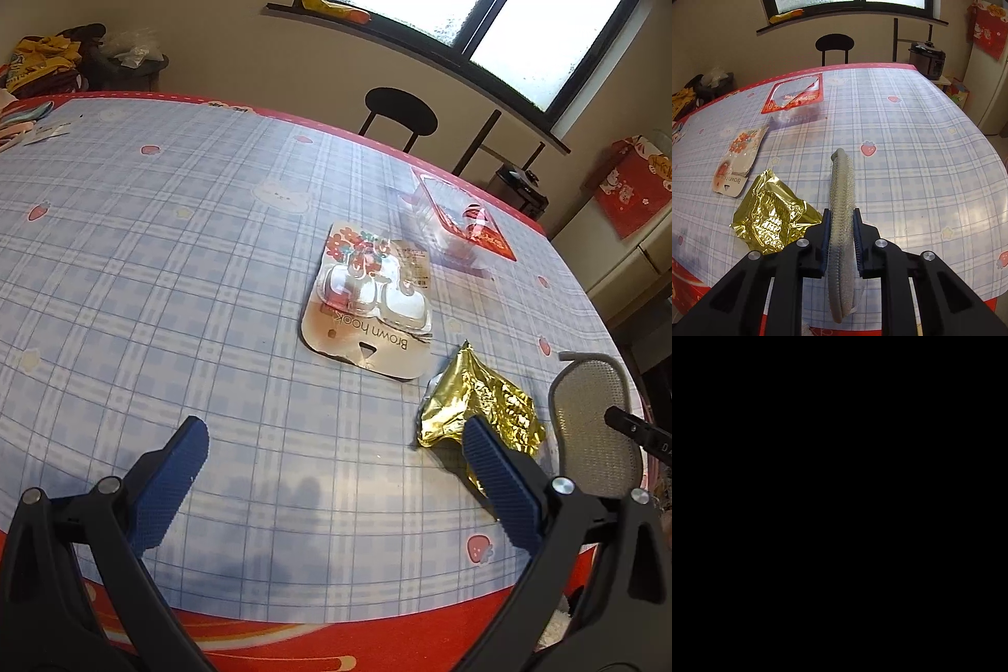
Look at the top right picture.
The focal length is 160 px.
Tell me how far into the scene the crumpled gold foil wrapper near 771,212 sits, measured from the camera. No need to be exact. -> ~20 cm
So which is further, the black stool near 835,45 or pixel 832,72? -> the black stool near 835,45
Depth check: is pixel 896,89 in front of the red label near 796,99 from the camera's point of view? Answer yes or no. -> no
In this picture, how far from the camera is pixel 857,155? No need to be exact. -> ~25 cm
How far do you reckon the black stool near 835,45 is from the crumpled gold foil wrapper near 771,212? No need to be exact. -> ~97 cm
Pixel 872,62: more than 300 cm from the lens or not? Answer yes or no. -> no
